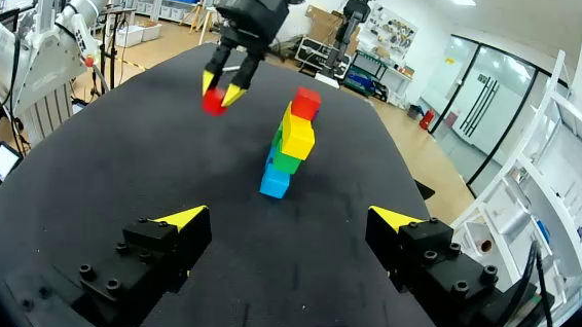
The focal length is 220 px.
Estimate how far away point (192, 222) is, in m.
0.082
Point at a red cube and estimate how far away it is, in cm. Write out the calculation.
Pixel: (306, 100)
Endpoints: (301, 116), (310, 90)
Apparent size = √((310 − 301)² + (116 − 90)²) = 28 px
Actual size ≈ 3.7 cm
Depth = focal length × actual size ÷ apparent size = 220 × 3.7 ÷ 28 = 29.1 cm
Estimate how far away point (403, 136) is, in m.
3.111
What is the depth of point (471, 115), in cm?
306.0
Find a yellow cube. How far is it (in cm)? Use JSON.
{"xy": [297, 143], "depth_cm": 25.0}
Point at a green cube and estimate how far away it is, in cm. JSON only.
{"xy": [286, 164], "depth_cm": 26.8}
